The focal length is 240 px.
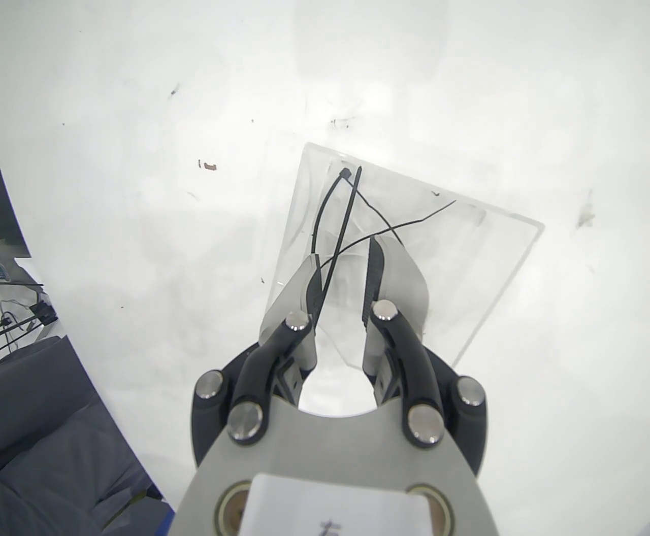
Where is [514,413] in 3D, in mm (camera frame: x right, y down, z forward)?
(128, 109, 170)

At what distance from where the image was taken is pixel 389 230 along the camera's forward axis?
0.452 feet

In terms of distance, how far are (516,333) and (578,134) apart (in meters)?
0.112

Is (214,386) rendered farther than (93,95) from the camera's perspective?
No

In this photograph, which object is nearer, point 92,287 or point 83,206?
point 83,206

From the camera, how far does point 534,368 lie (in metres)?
0.155

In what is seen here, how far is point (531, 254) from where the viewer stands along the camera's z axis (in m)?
0.131

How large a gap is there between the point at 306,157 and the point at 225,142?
49 mm

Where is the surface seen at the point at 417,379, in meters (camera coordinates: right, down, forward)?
(0.022, 0.032, 0.065)

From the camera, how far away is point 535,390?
0.160 m

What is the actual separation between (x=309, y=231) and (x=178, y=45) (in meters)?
0.125

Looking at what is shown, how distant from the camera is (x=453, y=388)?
2.56 inches

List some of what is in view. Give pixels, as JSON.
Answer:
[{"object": "clear plastic tray", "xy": [483, 264]}]

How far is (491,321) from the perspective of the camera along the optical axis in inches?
5.83

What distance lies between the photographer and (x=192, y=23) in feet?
0.374

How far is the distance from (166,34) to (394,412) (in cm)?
20.3

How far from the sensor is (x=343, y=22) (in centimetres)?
10.7

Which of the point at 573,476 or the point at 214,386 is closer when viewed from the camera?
the point at 214,386
